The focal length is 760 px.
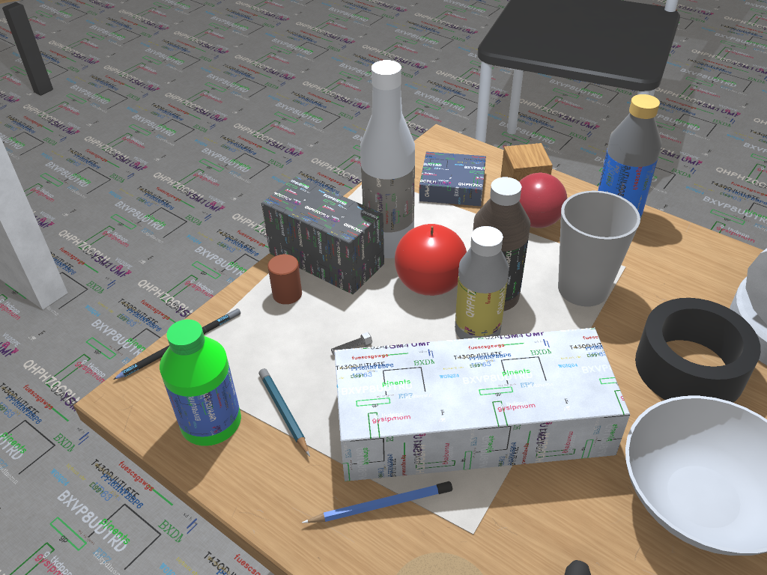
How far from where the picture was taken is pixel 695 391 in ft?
2.37

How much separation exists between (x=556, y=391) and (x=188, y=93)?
2255mm

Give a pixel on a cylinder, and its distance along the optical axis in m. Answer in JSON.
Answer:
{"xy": [285, 278], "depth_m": 0.821}

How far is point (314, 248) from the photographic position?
0.85 m

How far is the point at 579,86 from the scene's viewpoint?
2613 mm

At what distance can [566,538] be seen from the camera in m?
0.65

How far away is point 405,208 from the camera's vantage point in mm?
859

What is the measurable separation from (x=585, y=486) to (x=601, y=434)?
0.05 meters

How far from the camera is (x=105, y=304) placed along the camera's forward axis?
1894 millimetres

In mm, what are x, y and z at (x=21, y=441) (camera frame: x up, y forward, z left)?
(-325, 1605, 766)

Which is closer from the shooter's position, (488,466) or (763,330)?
(488,466)

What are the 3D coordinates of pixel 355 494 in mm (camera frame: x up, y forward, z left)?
(-185, 679, 25)

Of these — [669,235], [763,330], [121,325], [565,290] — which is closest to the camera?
[763,330]

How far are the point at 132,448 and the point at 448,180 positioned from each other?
1.627 feet

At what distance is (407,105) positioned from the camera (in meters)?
2.54

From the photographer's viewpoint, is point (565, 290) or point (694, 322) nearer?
point (694, 322)

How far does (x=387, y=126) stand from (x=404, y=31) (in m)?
2.30

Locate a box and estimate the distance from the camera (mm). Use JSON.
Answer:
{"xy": [325, 233], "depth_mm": 820}

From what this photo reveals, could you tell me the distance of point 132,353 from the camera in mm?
1777
